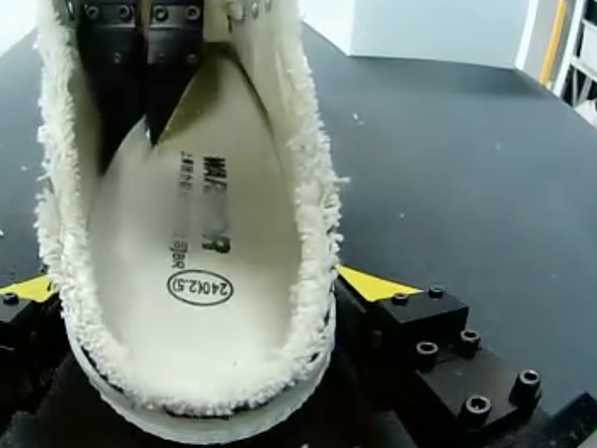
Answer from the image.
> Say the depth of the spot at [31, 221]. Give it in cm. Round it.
Around 12 centimetres.
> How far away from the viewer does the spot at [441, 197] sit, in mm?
Close to 186 millimetres.
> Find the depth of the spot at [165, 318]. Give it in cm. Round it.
I'd say 8 centimetres.
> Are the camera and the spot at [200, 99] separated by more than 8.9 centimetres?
Yes.
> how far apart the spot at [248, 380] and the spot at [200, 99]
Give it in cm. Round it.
Approximately 11 centimetres.
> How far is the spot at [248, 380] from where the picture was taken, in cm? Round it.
Looks like 7 centimetres.
